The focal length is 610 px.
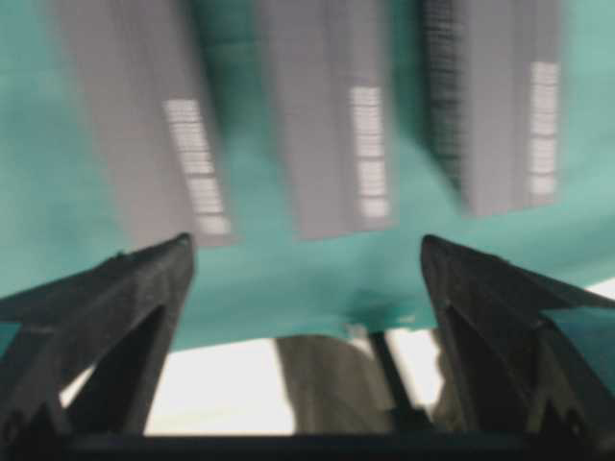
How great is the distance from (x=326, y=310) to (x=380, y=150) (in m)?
0.194

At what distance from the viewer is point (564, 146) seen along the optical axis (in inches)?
16.81

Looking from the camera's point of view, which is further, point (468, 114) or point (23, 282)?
point (23, 282)

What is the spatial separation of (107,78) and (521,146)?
209 mm

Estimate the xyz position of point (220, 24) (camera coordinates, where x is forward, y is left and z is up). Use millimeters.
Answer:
(350, 44, 116)

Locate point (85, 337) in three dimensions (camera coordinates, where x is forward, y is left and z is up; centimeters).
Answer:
(10.8, 3.8, -2.0)

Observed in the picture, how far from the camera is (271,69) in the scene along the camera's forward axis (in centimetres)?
28.1

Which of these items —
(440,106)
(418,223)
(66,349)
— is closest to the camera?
(66,349)

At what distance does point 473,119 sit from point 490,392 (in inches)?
8.19

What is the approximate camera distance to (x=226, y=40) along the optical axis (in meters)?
0.355

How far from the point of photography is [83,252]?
0.416 meters

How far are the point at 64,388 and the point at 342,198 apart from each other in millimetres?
231

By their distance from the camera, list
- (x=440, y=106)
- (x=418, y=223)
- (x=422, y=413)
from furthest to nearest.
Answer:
1. (x=418, y=223)
2. (x=422, y=413)
3. (x=440, y=106)

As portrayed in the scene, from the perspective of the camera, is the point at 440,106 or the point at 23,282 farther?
the point at 23,282

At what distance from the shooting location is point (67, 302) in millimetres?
112

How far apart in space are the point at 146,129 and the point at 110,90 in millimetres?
23

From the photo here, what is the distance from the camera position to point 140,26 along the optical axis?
10.29 inches

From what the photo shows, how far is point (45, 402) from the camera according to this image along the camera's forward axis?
9.5cm

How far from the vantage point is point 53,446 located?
0.098 meters

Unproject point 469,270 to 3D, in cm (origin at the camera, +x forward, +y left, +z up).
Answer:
(13.3, -3.7, -1.0)

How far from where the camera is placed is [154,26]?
262mm

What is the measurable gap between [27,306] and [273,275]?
341 mm

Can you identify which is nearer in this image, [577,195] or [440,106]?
[440,106]
